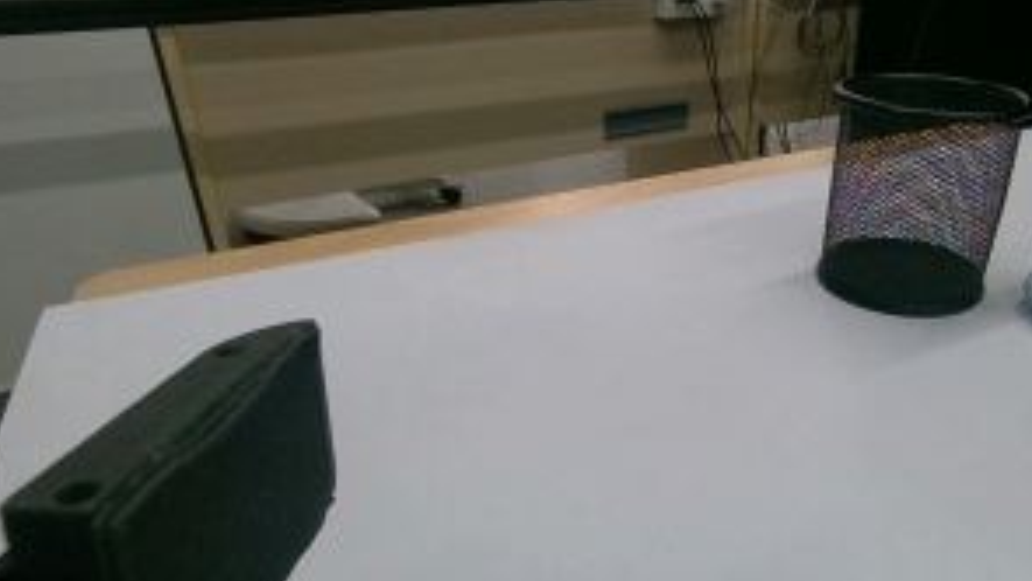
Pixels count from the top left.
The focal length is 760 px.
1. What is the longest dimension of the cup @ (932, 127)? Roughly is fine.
Roughly 5 inches at its longest.
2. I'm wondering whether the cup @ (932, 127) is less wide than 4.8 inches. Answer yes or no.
yes
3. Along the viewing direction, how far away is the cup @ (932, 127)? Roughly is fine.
Roughly 13 inches.
